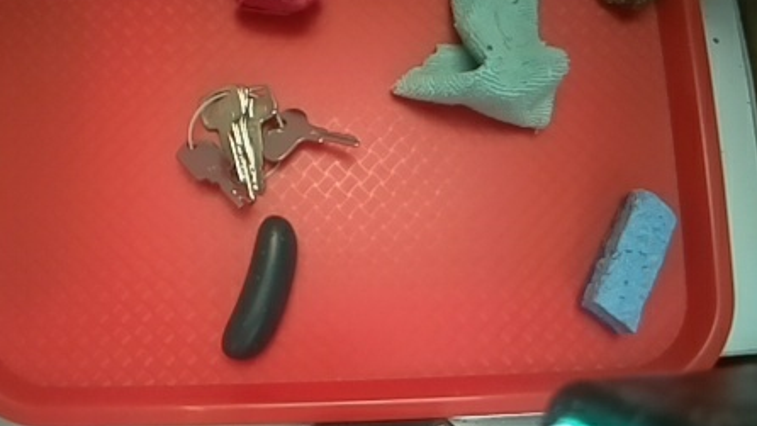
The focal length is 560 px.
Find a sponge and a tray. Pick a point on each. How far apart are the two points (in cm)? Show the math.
Sponge: at (630, 262), depth ≈ 27.6 cm
Tray: at (80, 313), depth ≈ 28.1 cm
Offset in the image plane ≈ 27.8 cm
Depth offset = 28.1 − 27.6 = 0.5 cm
Straight-line distance = √(offset in the image plane² + depth offset²) = √(27.8² + 0.5²) = 27.8 cm
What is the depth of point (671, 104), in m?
0.302
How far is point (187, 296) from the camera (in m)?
0.285
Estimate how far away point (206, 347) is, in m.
0.283
